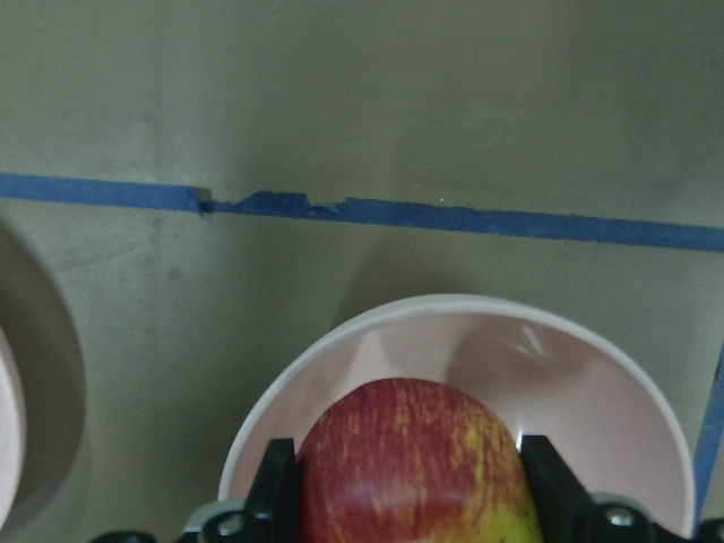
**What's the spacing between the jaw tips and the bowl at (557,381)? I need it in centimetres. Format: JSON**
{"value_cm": 8.1}

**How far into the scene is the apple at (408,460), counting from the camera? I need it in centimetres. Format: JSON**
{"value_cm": 12.8}

